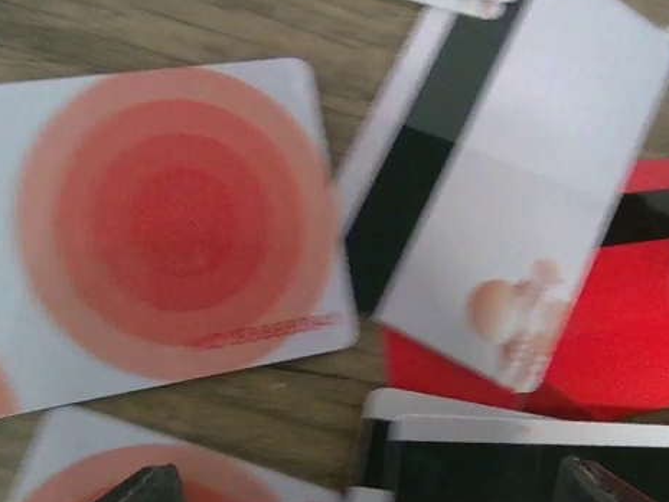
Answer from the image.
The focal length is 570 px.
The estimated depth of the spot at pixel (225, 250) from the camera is 0.10 m.
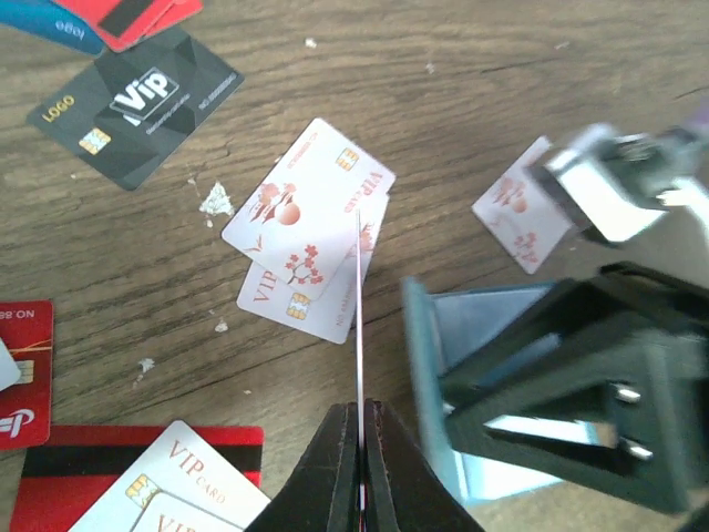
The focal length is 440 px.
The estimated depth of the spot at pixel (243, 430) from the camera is 0.18 m.
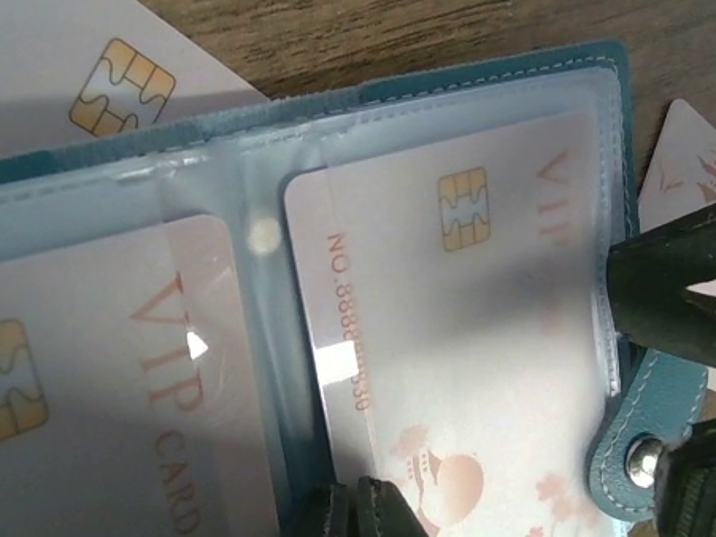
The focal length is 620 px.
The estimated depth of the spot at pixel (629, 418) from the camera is 0.11 m.
